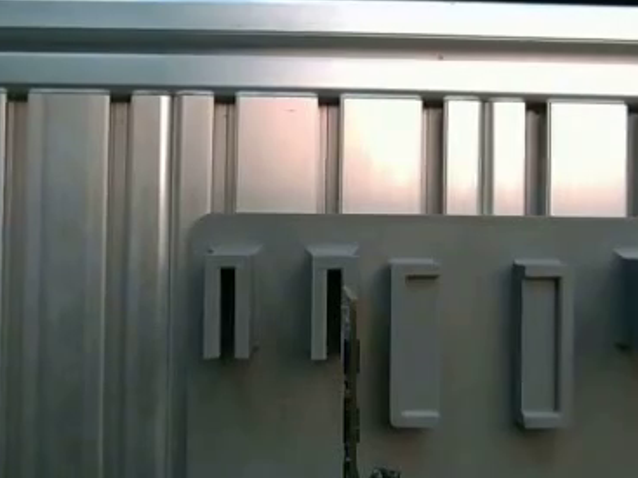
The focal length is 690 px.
Q: I want to know how far the surface at (398, 428) is from the surface at (343, 162). [mm] A rough figure will do.
A: 100 mm
Q: what is distance of the surface at (558, 315) to the camera
[mm] A rough figure will do.
A: 248 mm
Q: Need depth of the surface at (343, 162) from the camera. [mm] A rough figure will do.
A: 259 mm
Q: How far does the surface at (162, 171) lie from the point of view of this shot (mm)? A rough figure will do.
A: 257 mm
